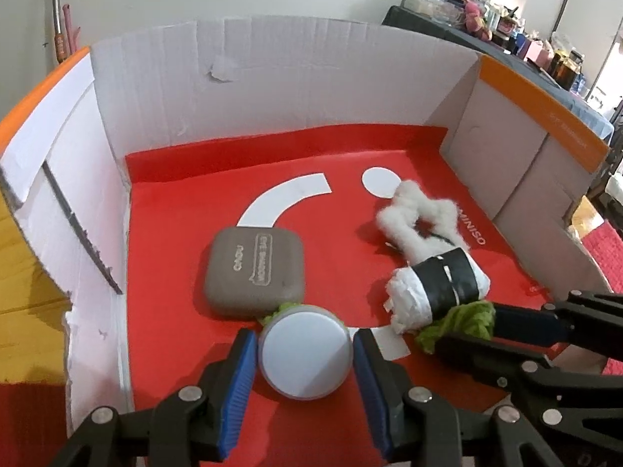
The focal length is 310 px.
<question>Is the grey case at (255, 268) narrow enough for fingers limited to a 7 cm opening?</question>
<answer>Yes</answer>
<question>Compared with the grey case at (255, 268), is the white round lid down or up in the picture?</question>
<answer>down</answer>
